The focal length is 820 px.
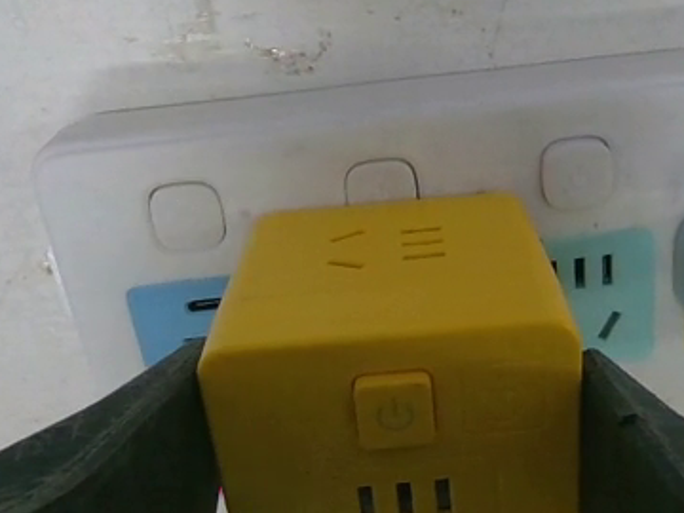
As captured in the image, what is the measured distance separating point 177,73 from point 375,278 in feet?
0.280

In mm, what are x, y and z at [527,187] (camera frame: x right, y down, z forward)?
(41, -15, 176)

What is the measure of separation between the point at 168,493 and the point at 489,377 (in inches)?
1.94

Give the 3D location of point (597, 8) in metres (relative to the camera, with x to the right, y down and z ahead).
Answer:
(0.060, -0.058, 0.188)

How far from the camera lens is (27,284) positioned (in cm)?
22.2

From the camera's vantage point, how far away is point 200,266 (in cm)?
18.8

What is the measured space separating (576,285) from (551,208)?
20 mm

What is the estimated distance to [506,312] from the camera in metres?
0.127

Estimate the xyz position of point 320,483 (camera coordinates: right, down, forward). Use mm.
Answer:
(-3, 36, 131)

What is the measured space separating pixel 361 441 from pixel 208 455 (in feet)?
0.083

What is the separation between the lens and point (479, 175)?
0.177m

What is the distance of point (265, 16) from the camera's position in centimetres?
19.3

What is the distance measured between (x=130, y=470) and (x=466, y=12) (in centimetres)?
13.3

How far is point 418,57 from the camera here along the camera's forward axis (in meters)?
0.195

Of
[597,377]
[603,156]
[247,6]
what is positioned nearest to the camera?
[597,377]

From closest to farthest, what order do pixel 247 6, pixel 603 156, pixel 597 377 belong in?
pixel 597 377 → pixel 603 156 → pixel 247 6

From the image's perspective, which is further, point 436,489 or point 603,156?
point 603,156

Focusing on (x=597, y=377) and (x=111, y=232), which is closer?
(x=597, y=377)

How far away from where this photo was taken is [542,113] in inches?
6.68

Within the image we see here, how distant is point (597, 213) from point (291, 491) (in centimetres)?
9.1

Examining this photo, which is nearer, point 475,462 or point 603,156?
point 475,462

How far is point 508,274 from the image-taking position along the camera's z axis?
5.49 inches

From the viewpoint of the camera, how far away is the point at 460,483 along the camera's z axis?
0.428 feet
